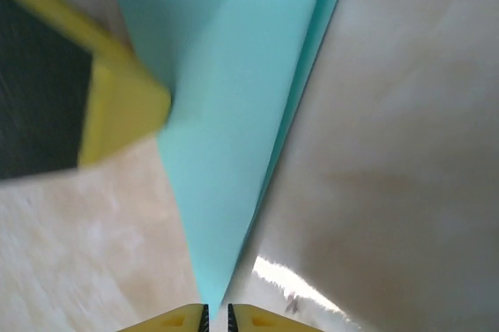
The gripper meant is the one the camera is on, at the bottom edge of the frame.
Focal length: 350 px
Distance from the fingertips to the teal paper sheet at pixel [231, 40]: nine centimetres.
